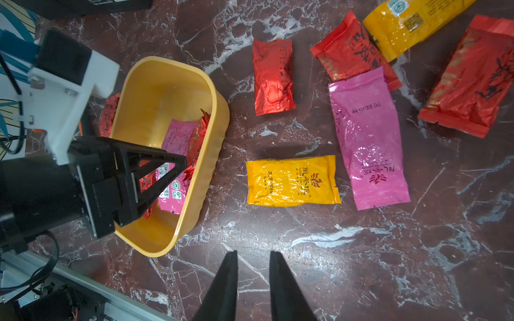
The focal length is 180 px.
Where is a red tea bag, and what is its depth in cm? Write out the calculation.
Pixel: (272, 54)
Endpoints: (271, 42), (275, 112)
Size in the image = sqrt((275 - 271)**2 + (112 - 42)**2) = 70 px
Actual size ~ 9.2 cm
Depth = focal length * actual size / size in the image = 180 * 9.2 / 70 = 23.7 cm
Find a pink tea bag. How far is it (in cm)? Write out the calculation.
Pixel: (363, 106)
Endpoints: (357, 75), (382, 205)
Size in the image = sqrt((382 - 357)**2 + (205 - 75)**2) = 132 px
Actual size ~ 13.8 cm
Depth = focal length * actual size / size in the image = 180 * 13.8 / 132 = 18.8 cm
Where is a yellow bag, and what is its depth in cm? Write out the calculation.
Pixel: (295, 182)
Endpoints: (248, 184), (334, 179)
Size in the image = sqrt((334 - 248)**2 + (184 - 179)**2) = 86 px
Actual size ~ 10.6 cm
Depth = focal length * actual size / size in the image = 180 * 10.6 / 86 = 22.2 cm
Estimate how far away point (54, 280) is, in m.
0.400
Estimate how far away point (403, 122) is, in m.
0.212
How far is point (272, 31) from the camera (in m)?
0.265
